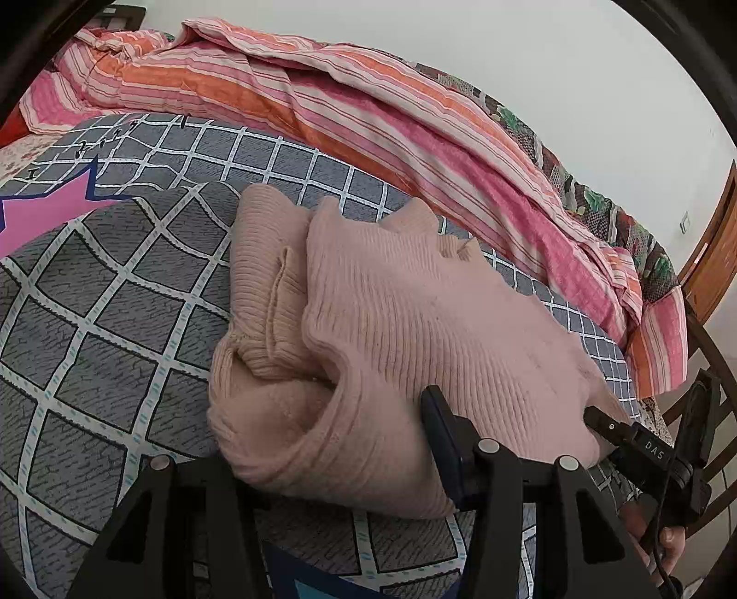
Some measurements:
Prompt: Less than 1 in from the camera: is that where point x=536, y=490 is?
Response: no

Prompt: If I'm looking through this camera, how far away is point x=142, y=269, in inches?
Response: 4.3 in

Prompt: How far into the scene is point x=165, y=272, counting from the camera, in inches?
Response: 4.7 in

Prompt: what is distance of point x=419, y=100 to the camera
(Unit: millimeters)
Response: 275 mm

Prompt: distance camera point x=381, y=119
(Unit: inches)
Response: 11.3 in

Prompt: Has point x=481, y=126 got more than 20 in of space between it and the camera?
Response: no

